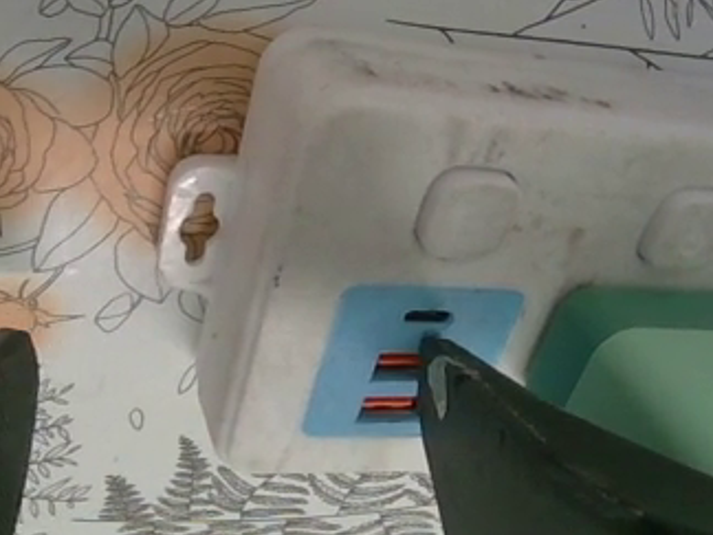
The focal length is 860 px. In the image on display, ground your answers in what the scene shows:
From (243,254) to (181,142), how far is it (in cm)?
2.4

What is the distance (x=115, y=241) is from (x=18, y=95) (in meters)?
0.034

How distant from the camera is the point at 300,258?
0.135m

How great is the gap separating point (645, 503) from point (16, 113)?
0.360ft

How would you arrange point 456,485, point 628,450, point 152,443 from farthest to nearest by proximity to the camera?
point 152,443, point 456,485, point 628,450

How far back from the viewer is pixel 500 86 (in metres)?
0.138

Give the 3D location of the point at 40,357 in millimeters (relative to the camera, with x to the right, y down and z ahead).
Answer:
(-64, 18, 167)

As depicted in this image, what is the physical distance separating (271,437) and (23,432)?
4.4 centimetres

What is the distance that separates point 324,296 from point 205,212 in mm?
33

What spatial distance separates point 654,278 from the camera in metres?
0.160

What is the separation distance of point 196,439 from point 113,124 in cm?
8.0

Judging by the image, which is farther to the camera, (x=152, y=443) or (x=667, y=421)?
(x=152, y=443)

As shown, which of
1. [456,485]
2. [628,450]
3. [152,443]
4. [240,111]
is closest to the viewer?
[628,450]

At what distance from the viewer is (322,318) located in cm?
14.3

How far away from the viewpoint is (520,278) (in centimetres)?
15.1

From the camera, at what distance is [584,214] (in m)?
0.147

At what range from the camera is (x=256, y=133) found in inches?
5.49

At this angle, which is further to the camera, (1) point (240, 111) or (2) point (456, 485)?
(1) point (240, 111)

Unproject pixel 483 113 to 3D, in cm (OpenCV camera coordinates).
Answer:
(1.8, -2.3, 13.0)

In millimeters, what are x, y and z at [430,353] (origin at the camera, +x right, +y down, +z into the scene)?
(12, 14, 145)

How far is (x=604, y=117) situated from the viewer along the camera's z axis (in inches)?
5.44

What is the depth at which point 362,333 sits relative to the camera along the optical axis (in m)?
0.147
